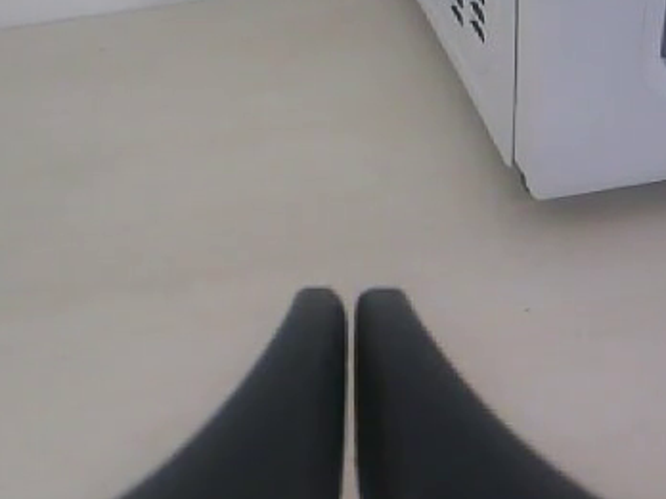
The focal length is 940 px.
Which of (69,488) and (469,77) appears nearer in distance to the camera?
(69,488)

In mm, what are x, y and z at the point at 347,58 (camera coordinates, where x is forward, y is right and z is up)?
(574, 9, 118)

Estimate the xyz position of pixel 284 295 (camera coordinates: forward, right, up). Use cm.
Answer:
(41.0, -2.1, -1.9)

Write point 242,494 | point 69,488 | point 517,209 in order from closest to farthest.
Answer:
point 242,494 < point 69,488 < point 517,209

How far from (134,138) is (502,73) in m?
0.213

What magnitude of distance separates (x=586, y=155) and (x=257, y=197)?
6.38 inches

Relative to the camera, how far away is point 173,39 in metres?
0.619

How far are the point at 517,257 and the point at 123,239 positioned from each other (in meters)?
0.185

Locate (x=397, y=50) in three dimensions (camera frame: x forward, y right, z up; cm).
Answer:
(57.6, 4.0, 12.4)

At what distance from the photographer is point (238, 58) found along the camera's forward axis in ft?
1.929

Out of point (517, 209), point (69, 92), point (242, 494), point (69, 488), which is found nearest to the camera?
point (242, 494)

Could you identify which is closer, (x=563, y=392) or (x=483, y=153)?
(x=563, y=392)

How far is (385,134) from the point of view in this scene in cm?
50.2

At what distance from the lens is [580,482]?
12.73 inches

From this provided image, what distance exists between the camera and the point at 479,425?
3.31 inches

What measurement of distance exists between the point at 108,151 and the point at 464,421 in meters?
0.457

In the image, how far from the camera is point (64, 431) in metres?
0.364

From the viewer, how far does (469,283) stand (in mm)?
404

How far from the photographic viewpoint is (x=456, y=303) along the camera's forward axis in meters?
0.395

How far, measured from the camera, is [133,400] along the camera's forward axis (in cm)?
37.3

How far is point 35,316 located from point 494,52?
237mm

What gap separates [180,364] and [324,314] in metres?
0.285
